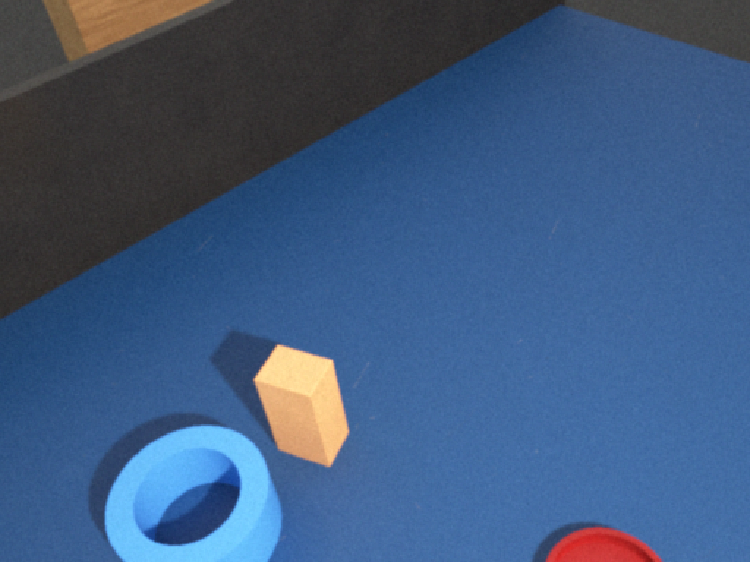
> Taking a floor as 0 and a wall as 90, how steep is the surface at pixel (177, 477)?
90 degrees.
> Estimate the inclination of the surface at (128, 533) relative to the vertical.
90 degrees.
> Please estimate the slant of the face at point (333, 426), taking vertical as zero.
0 degrees.
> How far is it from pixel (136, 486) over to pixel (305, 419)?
12.8 centimetres.
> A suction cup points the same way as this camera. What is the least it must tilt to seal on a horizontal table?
46 degrees.
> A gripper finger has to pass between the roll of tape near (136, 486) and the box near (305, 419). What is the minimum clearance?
2.4 centimetres.
